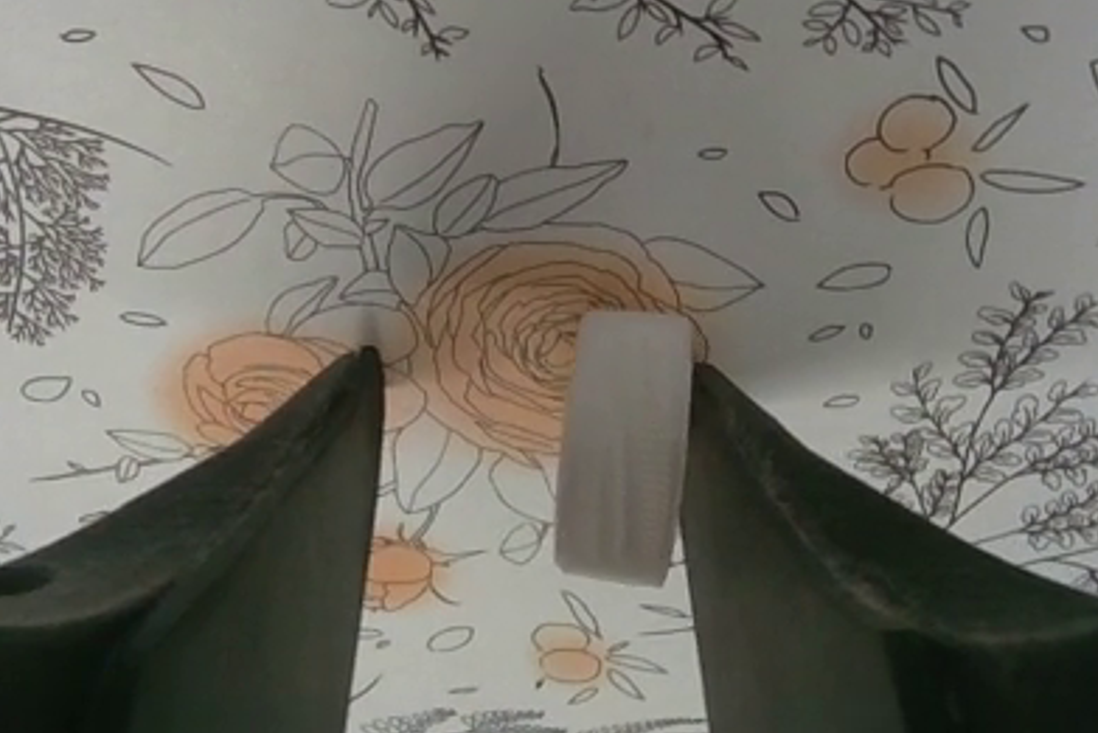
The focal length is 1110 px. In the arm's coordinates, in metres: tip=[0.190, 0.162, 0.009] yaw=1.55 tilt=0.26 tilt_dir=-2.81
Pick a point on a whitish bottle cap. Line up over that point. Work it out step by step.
Whitish bottle cap: at (624, 442)
Going straight down, the gripper lands at: (524, 374)
Error right in the picture ≈ 0.014 m
Error up in the picture ≈ 0.007 m, ignoring height (the point only appears below the landing spot because of the viewpoint)
Picture right, in the arm's axes = (cos(yaw), sin(yaw)) = (cos(1.55), sin(1.55)) = (0.021, 1.000)
Picture up, in the arm's axes = (-sin(yaw), cos(yaw)) = (-1.000, 0.021)
Move = error right · picture right + error up · picture up = 0.014 · (0.021, 1.000) + 0.007 · (-1.000, 0.021) = (-0.007, 0.014) m
New position = tip + move = (0.190, 0.162) + (-0.007, 0.014) = (0.183, 0.176) m
Distance to move = √((-0.007)² + 0.014²) = 0.016 m
Lined up to begin with (within 0.02 m)? 0.016 < 0.02, so yes
